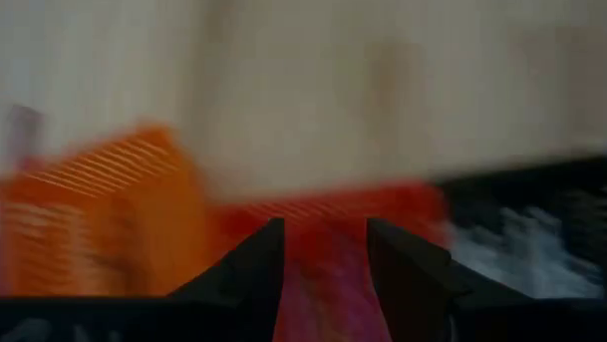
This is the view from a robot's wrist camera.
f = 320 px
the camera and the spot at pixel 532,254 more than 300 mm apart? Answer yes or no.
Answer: no
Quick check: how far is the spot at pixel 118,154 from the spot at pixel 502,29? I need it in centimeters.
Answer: approx. 27.4 cm
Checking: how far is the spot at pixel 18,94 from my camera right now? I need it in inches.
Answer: approx. 9.9 in
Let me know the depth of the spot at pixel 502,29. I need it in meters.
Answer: approx. 0.230 m
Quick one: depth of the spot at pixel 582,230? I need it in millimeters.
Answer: approx. 196 mm
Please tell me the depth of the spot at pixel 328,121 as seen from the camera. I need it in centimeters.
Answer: approx. 22.9 cm
